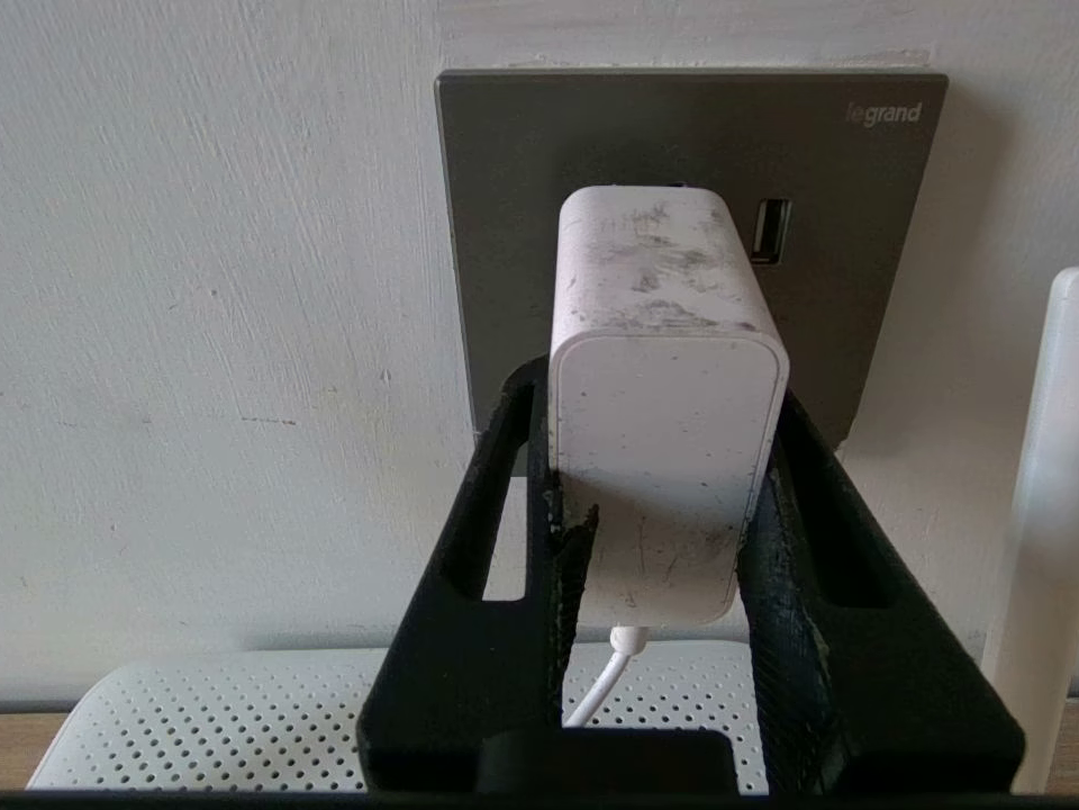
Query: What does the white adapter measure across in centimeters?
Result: 3.0 centimetres
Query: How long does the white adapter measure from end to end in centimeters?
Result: 7.2 centimetres
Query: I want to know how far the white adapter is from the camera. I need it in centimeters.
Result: 9.4 centimetres
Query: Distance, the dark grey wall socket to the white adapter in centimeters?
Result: 5.8 centimetres
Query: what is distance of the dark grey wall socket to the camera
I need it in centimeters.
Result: 12.9 centimetres
